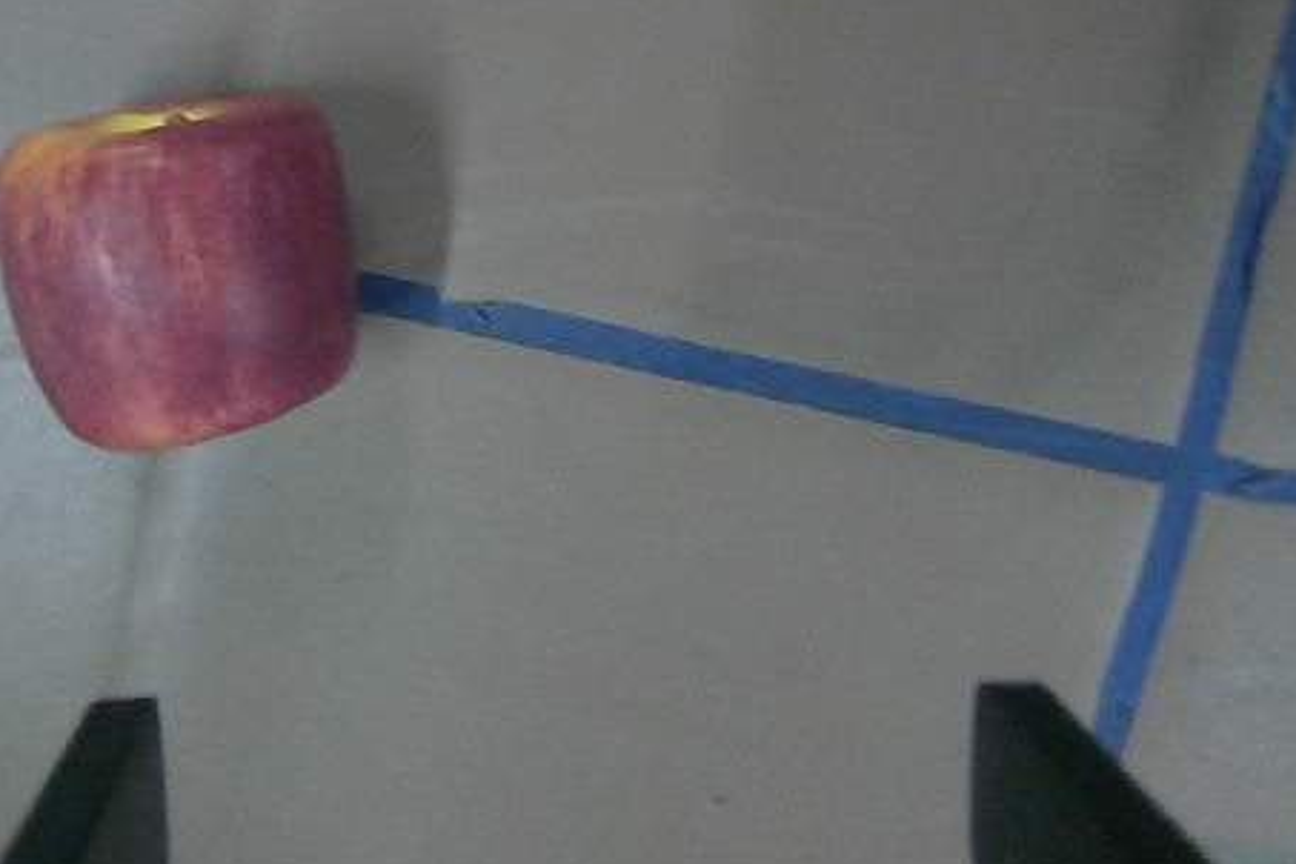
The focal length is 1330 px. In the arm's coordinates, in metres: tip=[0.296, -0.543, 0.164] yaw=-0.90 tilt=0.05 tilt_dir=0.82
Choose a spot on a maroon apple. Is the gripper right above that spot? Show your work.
Maroon apple: pixel (173, 238)
Spot straight below the gripper: (518, 436)
Offset right in the image ≈ -0.066 m
Offset up in the image ≈ 0.054 m
Image right, in the arm's axes = (cos(yaw), sin(yaw)) = (cos(-0.90), sin(-0.90)) = (0.622, -0.783)
Image up, in the arm's axes = (-sin(yaw), cos(yaw)) = (0.783, 0.622)
Move = offset right × image right + offset up × image up = -0.066 × (0.622, -0.783) + 0.054 × (0.783, 0.622) = (0.001, 0.085) m
New position = tip + move = (0.296, -0.543) + (0.001, 0.085) = (0.297, -0.458) m
Distance to move = √(0.001² + 0.085²) = 0.085 m
Lined up (within 0.02 m)? 0.085 ≥ 0.02, so no
